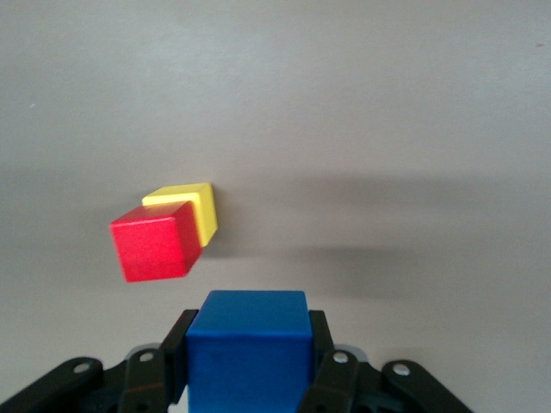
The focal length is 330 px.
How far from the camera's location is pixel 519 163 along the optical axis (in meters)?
0.314

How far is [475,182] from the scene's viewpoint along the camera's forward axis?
320 mm

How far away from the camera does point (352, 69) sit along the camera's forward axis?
0.977ft

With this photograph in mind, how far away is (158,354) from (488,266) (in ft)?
1.132

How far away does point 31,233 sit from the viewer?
354mm

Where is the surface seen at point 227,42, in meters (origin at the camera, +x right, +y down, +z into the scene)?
(-0.045, -0.148, 0.296)

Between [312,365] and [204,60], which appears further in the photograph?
[204,60]

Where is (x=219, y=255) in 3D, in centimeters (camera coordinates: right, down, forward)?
(-6.1, 5.0, 35.1)

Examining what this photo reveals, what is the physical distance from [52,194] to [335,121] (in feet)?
0.970

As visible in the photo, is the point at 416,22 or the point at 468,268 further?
the point at 468,268

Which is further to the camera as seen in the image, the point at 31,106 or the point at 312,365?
the point at 31,106

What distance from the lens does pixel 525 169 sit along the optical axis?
0.315 metres

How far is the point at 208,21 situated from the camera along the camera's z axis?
292mm

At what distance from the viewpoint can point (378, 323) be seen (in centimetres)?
36.5

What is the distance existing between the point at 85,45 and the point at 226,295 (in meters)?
0.277

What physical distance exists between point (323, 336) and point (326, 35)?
26.0cm

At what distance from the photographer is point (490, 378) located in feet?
1.243

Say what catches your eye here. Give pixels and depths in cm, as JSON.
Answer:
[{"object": "blue block", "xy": [249, 343], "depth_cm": 12.9}]
